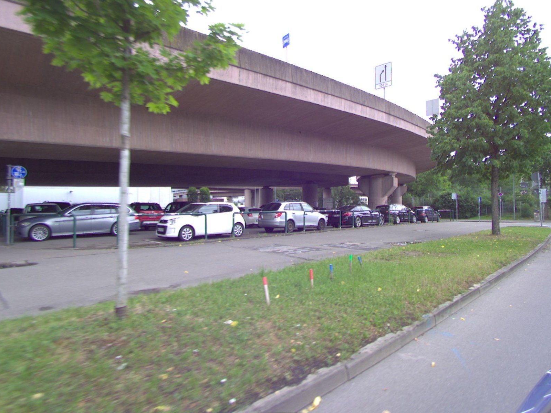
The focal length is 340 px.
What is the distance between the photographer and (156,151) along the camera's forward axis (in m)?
16.1

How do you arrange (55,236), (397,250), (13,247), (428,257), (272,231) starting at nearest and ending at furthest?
(428,257) → (397,250) → (13,247) → (55,236) → (272,231)

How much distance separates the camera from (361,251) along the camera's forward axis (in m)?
9.00

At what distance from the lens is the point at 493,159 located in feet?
40.6

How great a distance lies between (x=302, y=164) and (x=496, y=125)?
13871 mm

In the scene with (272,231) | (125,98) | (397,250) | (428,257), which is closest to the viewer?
(125,98)

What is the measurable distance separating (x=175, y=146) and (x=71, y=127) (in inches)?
169

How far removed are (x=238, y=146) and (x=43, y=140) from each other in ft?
29.1

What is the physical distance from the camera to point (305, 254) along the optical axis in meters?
9.09

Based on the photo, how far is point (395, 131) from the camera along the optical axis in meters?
26.1

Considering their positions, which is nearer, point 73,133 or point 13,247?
point 13,247

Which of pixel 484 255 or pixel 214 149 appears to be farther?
pixel 214 149

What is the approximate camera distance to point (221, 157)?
62.7 ft

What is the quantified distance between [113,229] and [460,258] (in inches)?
513

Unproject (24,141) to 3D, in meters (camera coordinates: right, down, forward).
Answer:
(-9.15, -2.28, 12.68)

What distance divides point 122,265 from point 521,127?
13.8 meters

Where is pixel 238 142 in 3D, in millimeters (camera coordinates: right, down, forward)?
(-2010, -3403, 18784)

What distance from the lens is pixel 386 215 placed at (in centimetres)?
2357

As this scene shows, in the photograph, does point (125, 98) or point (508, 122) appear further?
point (508, 122)

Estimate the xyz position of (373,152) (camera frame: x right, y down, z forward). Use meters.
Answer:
(8.63, -4.57, 29.66)

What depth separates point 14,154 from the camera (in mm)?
15356

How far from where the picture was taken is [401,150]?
35.3 metres

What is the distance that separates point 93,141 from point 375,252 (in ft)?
38.8
